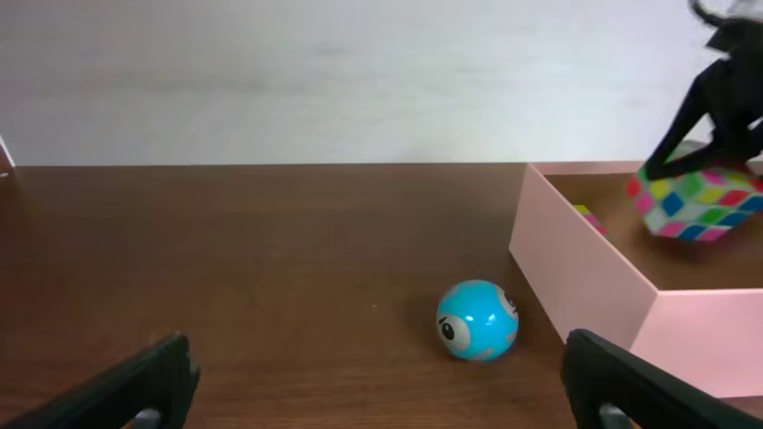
remaining gripper advance to the multicoloured puzzle cube seen at (x=693, y=204) (meters) = 0.182
fingertips to the blue ball (meters) = 0.186
the multicoloured puzzle cube seen at (x=693, y=204) horizontal offset from tool tip (meters; use signs: + is right) = 0.225
